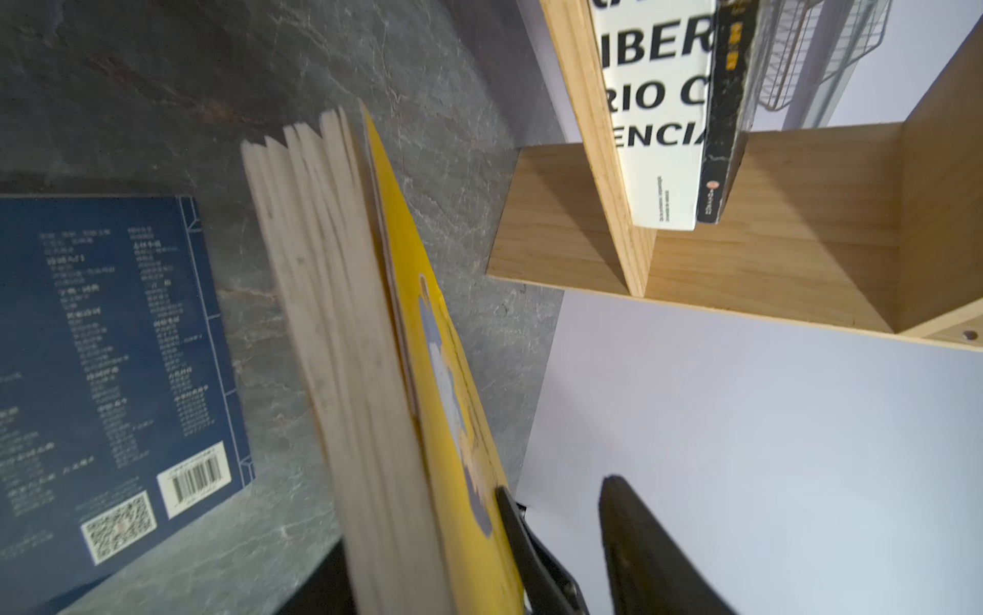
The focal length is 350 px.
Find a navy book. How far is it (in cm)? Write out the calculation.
Location: (124, 447)
Endpoints: (126, 196), (126, 564)
Size in the image = 564 - 196 = 368 px
Actual size ~ 18.8 cm
Depth = focal length * actual size / size in the image = 350 * 18.8 / 368 = 17.9 cm
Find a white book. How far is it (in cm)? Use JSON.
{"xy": [653, 35], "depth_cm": 12.8}
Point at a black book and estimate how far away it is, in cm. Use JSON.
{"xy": [732, 111], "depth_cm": 14.9}
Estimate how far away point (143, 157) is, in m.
0.184
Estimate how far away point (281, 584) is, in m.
0.290
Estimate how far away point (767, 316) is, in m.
0.337
